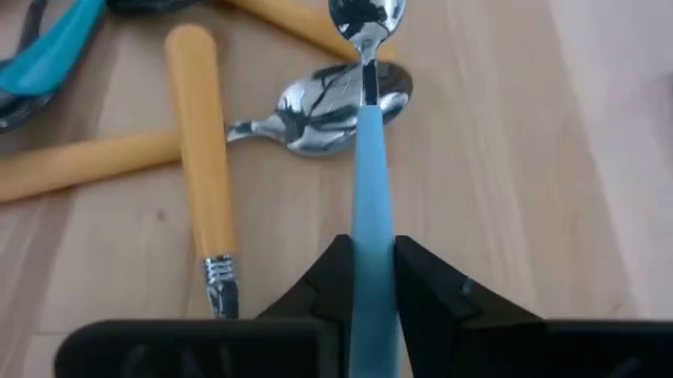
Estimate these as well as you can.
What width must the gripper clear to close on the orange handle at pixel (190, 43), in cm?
1.6 cm

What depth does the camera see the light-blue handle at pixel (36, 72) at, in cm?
13.2 cm

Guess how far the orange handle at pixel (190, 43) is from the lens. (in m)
0.136 m

